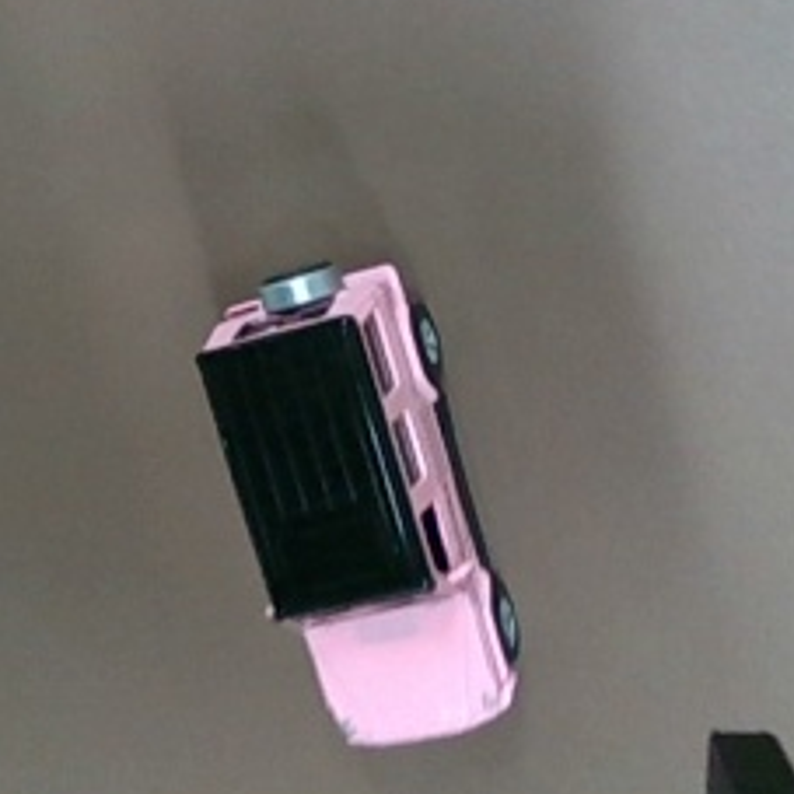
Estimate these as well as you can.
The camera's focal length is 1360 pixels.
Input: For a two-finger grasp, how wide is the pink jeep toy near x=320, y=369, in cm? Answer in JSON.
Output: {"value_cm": 5.9}
